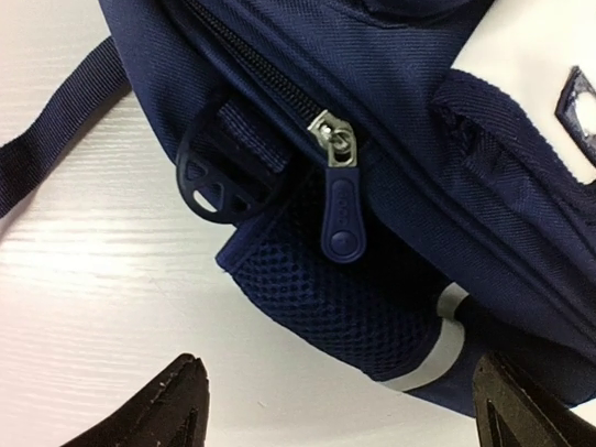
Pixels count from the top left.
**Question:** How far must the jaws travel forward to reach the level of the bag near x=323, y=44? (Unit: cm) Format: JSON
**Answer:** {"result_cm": 3.5}

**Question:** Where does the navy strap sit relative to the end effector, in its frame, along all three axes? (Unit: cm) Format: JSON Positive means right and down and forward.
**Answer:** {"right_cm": -10.6, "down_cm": -6.7, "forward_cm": 7.6}

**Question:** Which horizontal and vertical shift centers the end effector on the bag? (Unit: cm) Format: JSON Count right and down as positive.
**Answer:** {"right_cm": -0.7, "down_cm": -7.8}

